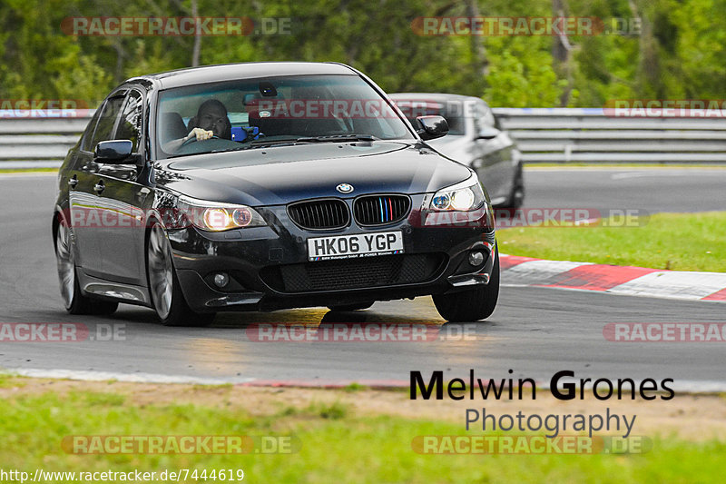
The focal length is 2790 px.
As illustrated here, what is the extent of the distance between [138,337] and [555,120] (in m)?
35.5

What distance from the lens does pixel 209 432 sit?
415 inches

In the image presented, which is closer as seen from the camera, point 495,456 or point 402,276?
point 495,456

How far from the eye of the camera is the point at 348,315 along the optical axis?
59.6 feet

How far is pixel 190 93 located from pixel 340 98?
3.27 feet

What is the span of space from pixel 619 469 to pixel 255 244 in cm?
680

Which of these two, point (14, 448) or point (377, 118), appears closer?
point (14, 448)

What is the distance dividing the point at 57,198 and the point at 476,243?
5240 mm

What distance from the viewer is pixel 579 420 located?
10633 mm

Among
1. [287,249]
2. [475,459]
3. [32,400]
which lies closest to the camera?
[475,459]

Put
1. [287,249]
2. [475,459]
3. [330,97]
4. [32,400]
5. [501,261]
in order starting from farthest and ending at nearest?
[501,261] > [330,97] > [287,249] > [32,400] > [475,459]

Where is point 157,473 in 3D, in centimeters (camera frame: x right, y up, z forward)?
(-69, -78, 942)

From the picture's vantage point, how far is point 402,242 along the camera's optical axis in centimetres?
1562

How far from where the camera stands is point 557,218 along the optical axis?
108ft

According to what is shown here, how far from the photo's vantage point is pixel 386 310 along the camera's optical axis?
61.9 ft

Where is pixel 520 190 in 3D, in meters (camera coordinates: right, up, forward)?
(1.95, 0.64, 34.59)

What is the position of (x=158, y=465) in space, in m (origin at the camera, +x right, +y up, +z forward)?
(-0.71, -0.77, 9.65)

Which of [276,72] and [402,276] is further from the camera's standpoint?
[276,72]

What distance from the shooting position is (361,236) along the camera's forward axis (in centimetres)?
1541

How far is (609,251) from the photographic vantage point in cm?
2464

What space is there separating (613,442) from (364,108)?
355 inches

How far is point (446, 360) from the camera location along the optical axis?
44.8 ft

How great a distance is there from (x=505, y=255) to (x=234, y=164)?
323 inches
